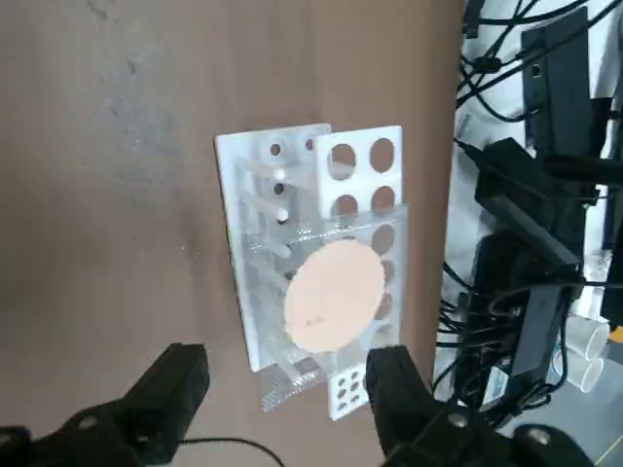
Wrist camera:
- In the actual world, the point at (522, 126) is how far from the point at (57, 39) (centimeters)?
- It comes to 51.0 centimeters.
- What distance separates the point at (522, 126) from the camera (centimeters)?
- About 49.7 centimeters from the camera.
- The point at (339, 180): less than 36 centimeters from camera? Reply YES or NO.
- YES.
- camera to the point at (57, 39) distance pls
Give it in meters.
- It's 0.222 meters away.
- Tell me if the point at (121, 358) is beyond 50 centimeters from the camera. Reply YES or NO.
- NO.
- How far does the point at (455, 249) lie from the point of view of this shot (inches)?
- I'd say 19.6 inches.
